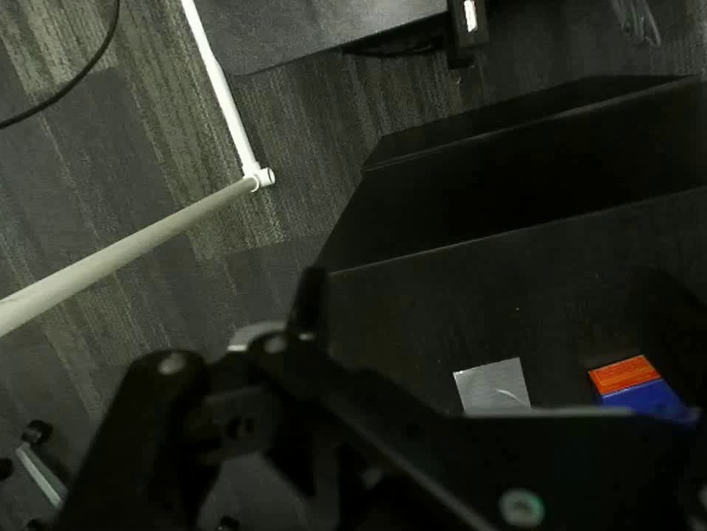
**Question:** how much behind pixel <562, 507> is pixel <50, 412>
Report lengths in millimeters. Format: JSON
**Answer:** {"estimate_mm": 1619}

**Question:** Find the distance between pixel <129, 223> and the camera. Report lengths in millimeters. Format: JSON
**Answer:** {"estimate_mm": 1450}

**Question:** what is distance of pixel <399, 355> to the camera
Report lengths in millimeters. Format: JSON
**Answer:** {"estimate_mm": 378}

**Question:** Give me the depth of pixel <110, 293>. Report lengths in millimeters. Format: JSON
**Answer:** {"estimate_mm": 1532}

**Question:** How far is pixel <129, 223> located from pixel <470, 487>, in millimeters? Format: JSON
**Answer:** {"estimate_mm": 1510}

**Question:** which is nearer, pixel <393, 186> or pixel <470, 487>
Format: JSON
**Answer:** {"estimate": "pixel <470, 487>"}

